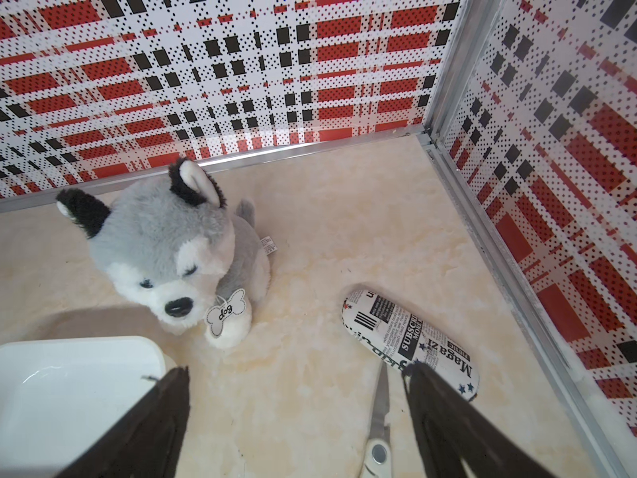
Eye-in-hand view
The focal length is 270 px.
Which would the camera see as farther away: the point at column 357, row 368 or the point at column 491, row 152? The point at column 491, row 152
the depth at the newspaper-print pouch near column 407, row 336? 0.320 m
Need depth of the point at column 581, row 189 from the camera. 0.345 m
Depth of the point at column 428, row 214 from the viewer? 0.446 m
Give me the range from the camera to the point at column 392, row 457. 0.295 m
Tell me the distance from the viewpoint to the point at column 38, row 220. 0.452 m
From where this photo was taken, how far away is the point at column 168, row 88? 0.433 m
